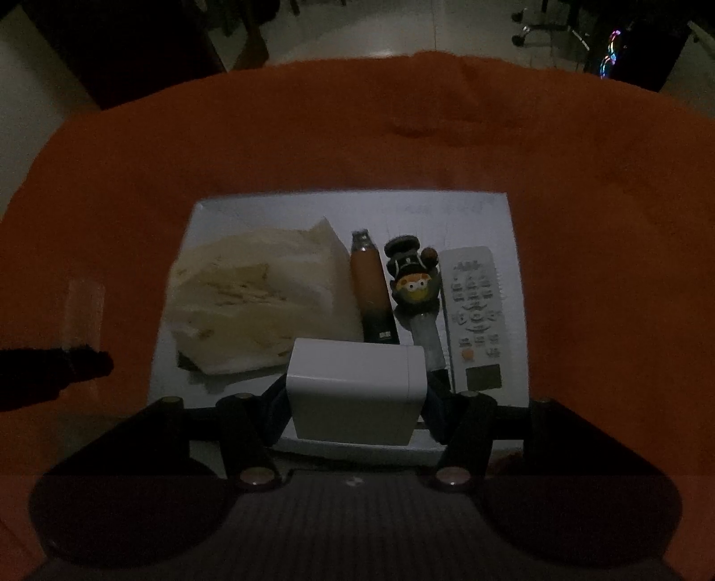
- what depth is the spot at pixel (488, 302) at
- About 23.6cm from the camera.
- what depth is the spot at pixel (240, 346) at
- About 25.0cm from the camera.
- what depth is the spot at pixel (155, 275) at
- About 33.0cm from the camera.
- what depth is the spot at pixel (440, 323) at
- About 25.0cm from the camera.
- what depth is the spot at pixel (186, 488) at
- About 4.7cm from the camera.
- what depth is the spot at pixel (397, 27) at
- About 123.3cm from the camera.
